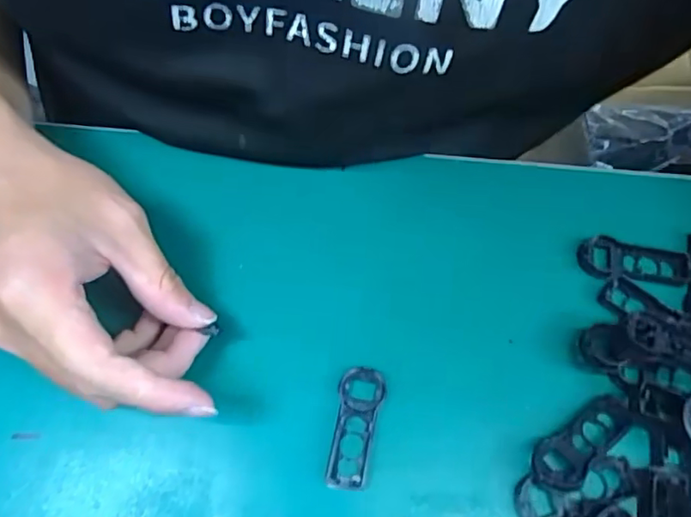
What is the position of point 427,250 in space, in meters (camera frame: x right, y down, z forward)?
(0.046, -0.004, 0.308)

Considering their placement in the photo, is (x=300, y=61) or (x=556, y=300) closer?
(x=300, y=61)

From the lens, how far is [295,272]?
0.30 meters

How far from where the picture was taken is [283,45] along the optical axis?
25.3cm

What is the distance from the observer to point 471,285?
0.30m

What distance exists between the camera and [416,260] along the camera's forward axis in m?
0.31

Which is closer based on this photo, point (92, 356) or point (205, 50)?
point (92, 356)

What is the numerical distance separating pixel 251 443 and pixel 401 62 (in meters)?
0.19

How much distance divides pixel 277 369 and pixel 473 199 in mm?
145

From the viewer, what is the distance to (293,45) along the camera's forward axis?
25.3 centimetres

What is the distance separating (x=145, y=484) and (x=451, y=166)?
0.23 metres

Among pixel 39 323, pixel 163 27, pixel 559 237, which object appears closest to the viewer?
pixel 39 323

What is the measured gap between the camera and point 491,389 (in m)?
0.28

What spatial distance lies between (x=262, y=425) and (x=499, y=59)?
0.678 ft

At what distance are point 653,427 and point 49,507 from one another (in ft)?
0.92

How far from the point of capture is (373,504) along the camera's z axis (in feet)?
0.84

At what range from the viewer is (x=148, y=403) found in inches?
8.26

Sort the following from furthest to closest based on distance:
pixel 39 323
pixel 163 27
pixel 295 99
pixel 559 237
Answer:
pixel 559 237 > pixel 295 99 > pixel 163 27 > pixel 39 323

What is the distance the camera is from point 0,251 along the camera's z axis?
8.45 inches

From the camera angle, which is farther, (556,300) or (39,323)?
(556,300)

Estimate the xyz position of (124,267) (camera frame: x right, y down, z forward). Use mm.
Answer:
(-97, 4, 245)

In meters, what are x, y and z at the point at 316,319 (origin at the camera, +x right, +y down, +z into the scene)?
(-0.015, 0.032, 0.294)

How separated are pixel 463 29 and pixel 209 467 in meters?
0.23
